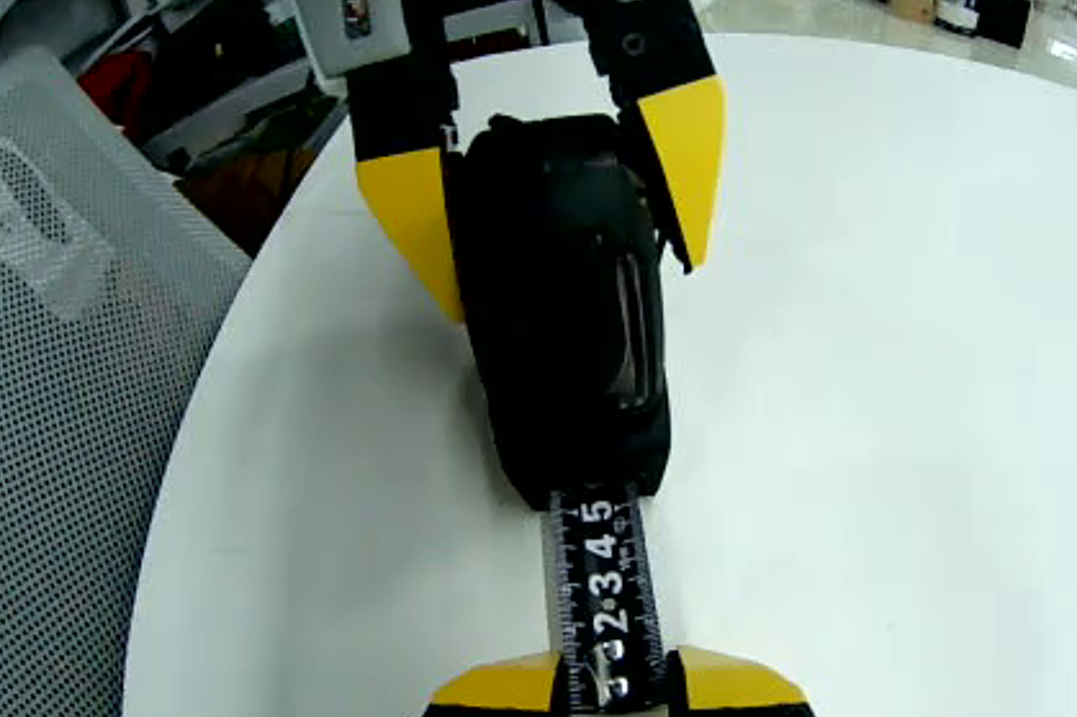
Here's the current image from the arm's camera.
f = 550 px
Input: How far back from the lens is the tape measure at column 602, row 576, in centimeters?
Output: 12.9
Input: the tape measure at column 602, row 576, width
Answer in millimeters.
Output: 23
